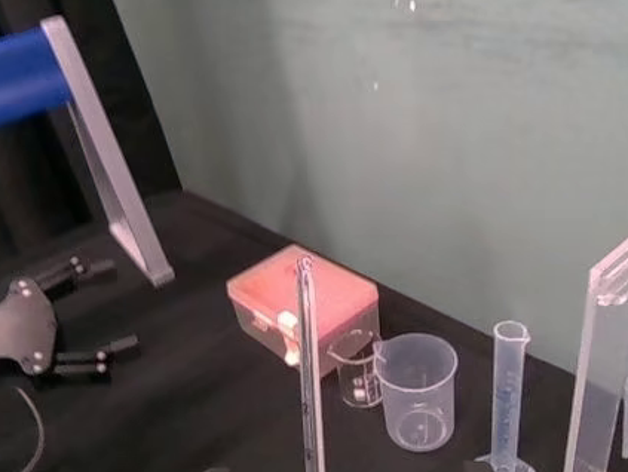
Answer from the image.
camera proximity the surface at (54, 264) vs the surface at (371, 419): The surface at (371, 419).
depth reading for the surface at (259, 17): 1.016 meters.
nearer to lens (the surface at (426, 290) / the surface at (550, 257)): The surface at (550, 257).
measured depth of the surface at (223, 8): 1.090 meters.
